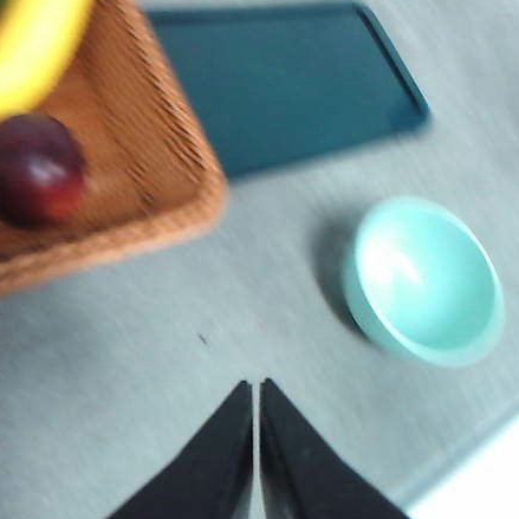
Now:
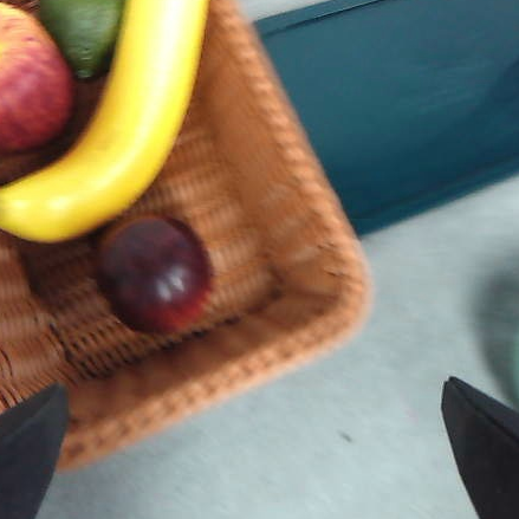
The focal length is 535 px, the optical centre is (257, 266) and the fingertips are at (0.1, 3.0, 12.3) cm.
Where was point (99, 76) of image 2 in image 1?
out of view
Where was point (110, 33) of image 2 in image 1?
out of view
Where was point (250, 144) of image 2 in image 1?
[127, 88]
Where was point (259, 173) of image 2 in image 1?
[134, 110]
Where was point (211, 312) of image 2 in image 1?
[83, 223]
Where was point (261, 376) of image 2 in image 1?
[130, 247]
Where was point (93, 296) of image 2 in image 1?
out of view
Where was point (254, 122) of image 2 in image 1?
[132, 64]
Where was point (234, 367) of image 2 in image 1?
[103, 238]
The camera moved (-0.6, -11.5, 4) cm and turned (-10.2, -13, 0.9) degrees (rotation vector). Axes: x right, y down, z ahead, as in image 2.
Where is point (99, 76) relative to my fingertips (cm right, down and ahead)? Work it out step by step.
In image 1: out of view, so can't triangulate
Depth by eye ~ 31.0 cm
Right of the camera ~ -9.0 cm
Down from the camera ~ -11.0 cm
From the fingertips = (right, down, depth) - fingertips = (-9.0, -11.0, 31.0) - (0.1, 3.0, 12.3) = (-9.1, -14.0, 18.7) cm
Is that point where the fingertips would close? no
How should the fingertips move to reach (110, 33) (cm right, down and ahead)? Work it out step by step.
In image 1: out of view, so can't triangulate
Depth by eye ~ 29.3 cm
Right of the camera = (x - centre x) * depth / focal length = (110 - 257) * 29.3 / 535 = -8.1 cm
Down from the camera = (y - centre y) * depth / focal length = (33 - 266) * 29.3 / 535 = -12.8 cm
From the fingertips = (right, down, depth) - fingertips = (-8.1, -12.8, 29.3) - (0.1, 3.0, 12.3) = (-8.2, -15.8, 17.0) cm
Is that point where the fingertips would close? no
